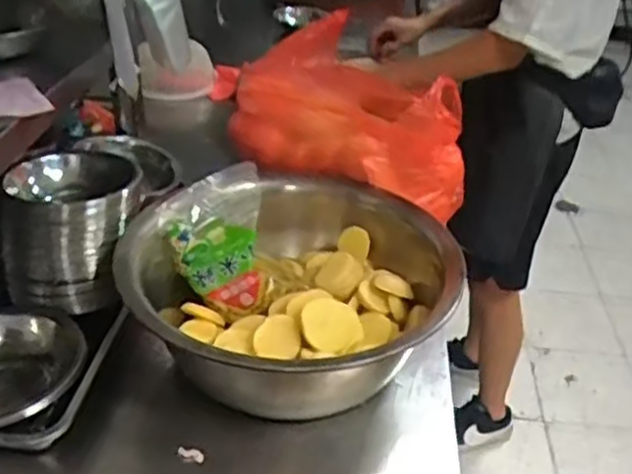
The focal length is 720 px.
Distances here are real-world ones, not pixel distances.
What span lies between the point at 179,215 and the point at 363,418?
35.6 cm

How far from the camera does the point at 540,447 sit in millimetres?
1767

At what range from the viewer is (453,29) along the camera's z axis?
1645 mm

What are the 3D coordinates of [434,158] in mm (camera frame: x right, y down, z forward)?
(172, -113, 1032)

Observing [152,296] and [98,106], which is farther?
[98,106]

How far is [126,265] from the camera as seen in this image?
0.826 m

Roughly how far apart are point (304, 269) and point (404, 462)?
33.1cm

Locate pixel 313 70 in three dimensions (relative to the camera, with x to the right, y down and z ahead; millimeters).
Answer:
(-4, -260, 1119)

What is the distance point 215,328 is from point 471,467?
3.408ft

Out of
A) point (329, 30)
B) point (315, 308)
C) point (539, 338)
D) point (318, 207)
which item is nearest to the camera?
point (315, 308)

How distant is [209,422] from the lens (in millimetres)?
826

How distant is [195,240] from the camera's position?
3.145 ft

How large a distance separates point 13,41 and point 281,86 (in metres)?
0.370

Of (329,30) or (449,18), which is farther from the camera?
(449,18)

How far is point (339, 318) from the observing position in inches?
35.90

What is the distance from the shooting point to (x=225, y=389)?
823mm

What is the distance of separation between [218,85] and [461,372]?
3.276ft

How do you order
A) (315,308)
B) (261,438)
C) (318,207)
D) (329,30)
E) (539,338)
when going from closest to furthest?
(261,438), (315,308), (318,207), (329,30), (539,338)

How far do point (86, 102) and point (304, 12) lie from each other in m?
0.934

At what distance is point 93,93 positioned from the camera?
1476 mm

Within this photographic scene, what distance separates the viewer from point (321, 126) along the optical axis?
1068 mm

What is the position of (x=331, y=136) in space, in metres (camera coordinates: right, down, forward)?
(0.024, -0.151, 1.077)

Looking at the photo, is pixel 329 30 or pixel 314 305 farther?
pixel 329 30
